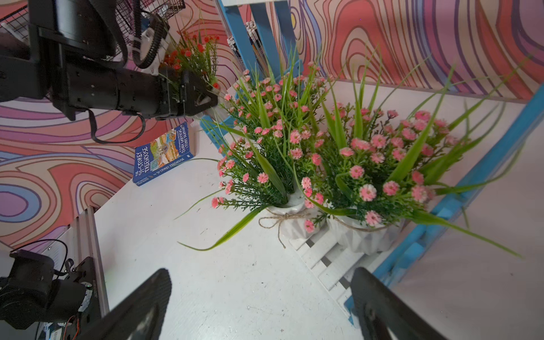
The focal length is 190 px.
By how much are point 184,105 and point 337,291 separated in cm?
33.7

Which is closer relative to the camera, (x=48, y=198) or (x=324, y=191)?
(x=324, y=191)

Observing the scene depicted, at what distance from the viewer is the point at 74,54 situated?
22.3cm

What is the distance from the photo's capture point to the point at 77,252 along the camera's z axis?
1.667 ft

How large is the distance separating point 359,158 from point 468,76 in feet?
1.319

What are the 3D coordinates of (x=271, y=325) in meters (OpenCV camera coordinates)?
(0.012, 0.198, 0.260)

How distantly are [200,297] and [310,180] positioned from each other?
284 mm

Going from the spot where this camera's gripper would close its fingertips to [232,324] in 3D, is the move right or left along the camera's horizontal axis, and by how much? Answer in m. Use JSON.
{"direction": "left", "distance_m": 0.045}

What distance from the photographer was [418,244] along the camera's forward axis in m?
0.112

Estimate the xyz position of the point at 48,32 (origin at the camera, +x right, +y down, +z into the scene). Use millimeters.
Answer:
(-227, -135, 201)

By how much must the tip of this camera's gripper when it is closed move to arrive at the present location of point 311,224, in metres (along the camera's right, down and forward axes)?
(0.041, -0.007, 0.067)

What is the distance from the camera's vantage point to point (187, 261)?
1.198 ft

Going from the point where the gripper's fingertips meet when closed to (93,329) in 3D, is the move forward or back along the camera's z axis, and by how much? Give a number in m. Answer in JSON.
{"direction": "back", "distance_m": 0.036}

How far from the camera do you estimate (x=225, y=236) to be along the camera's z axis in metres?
0.203

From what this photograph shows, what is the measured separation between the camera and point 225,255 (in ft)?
1.127

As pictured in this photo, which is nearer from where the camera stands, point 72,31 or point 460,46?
point 72,31

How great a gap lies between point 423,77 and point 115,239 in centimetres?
80.6

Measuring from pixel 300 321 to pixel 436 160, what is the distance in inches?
9.30

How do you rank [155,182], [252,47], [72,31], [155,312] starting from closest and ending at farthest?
[155,312], [72,31], [252,47], [155,182]

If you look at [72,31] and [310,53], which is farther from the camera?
[310,53]

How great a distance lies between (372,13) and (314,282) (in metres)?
0.503

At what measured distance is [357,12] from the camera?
421 millimetres

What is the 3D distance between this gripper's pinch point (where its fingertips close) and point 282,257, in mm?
227

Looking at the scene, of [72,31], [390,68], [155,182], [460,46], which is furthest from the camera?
[155,182]

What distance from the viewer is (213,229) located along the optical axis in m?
0.386

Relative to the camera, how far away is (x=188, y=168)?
534 millimetres

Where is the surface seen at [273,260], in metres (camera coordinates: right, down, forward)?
(0.017, 0.137, 0.308)
